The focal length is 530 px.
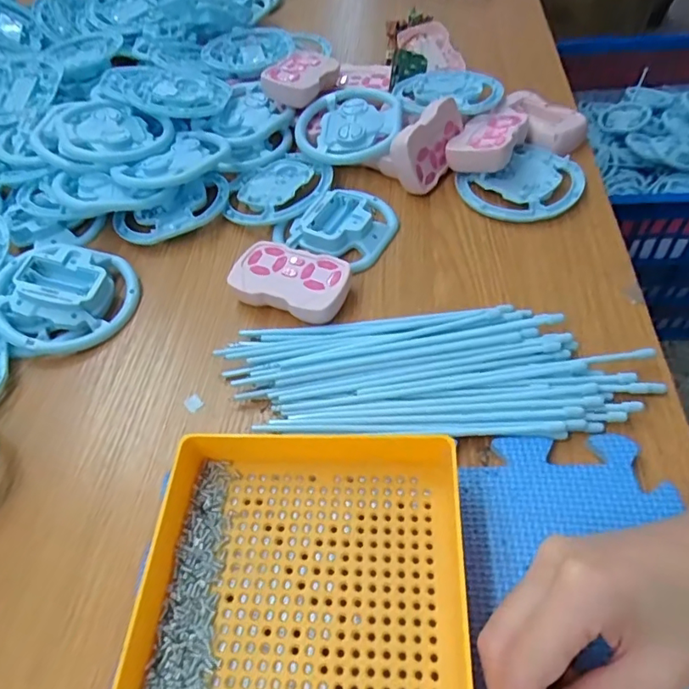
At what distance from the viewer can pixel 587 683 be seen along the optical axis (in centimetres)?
20.3

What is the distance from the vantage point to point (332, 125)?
19.83 inches

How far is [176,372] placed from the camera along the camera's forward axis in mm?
373

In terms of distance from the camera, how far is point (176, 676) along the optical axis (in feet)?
0.784

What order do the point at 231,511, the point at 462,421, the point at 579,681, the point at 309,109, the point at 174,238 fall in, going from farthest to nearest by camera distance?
the point at 309,109, the point at 174,238, the point at 462,421, the point at 231,511, the point at 579,681

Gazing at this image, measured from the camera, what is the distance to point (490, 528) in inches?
11.12

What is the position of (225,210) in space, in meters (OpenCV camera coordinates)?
(-0.105, -0.118, 0.469)

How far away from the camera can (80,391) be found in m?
0.377

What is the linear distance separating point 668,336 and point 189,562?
132.0cm

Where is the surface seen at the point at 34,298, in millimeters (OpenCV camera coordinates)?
(-227, -34, 389)

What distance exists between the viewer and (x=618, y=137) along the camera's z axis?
45.37 inches

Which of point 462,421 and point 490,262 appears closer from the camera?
point 462,421

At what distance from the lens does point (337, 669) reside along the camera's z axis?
23.9cm

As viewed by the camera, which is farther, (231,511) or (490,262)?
(490,262)

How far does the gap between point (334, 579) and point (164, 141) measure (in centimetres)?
41.5

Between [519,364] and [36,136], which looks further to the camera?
[36,136]

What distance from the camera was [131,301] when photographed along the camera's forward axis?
1.359 feet

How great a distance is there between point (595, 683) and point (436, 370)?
0.603 ft

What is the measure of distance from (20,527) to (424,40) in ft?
1.935

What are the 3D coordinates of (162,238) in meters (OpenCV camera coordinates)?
(-0.154, -0.090, 0.451)

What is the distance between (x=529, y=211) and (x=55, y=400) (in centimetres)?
39.1

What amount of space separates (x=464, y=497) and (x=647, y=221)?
89.5cm

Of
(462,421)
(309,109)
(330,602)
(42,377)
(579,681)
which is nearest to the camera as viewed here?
(579,681)
